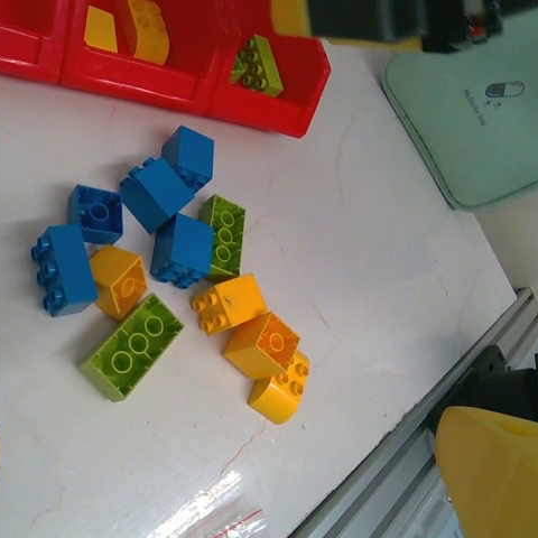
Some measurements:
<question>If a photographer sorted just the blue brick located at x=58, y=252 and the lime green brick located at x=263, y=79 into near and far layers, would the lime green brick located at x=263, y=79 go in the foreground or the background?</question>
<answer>The background.</answer>
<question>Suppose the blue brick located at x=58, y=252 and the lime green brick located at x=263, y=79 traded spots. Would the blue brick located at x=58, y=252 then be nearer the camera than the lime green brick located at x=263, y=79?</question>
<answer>No.</answer>
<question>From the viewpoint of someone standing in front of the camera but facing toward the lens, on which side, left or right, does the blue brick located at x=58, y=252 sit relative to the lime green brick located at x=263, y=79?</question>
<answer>Right.</answer>
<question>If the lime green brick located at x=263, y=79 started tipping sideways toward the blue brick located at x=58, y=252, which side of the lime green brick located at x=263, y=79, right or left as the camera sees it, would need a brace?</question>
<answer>Left.</answer>
